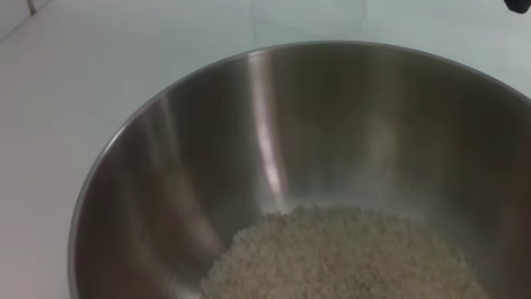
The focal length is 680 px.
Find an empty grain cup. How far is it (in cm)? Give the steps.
Location: (309, 12)
Opposite edges: (250, 12), (366, 4)
Size in the image = √((366 - 250)² + (12 - 4)²) = 116 px
True size ≈ 9.4 cm
Distance = focal length × true size / size in the image = 680 × 9.4 / 116 = 55.1 cm
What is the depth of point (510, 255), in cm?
34.1
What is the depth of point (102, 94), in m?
0.48
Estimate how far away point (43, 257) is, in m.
0.38
